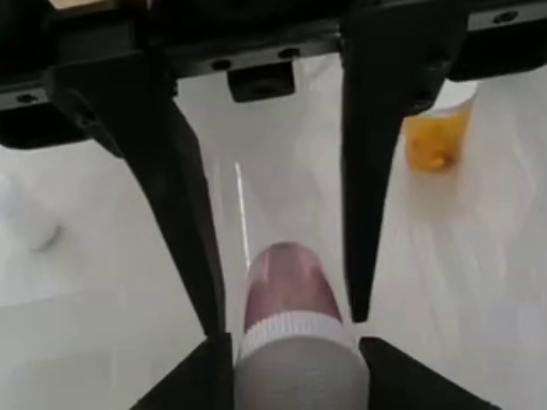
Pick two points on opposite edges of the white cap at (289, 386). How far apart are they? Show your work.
True size ≈ 2.2 cm
Edge pixels: (236, 386), (367, 386)
Apparent size = 367 − 236 = 131 px
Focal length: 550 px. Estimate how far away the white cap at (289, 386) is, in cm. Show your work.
Distance = focal length × true size / apparent size = 550 × 2.2 / 131 = 9.2 cm
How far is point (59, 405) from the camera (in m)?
0.352
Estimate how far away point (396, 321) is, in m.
0.328
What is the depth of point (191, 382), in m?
0.083
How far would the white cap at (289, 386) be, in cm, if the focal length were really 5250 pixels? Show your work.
Distance = focal length × true size / apparent size = 5250 × 2.2 / 131 = 88.2 cm
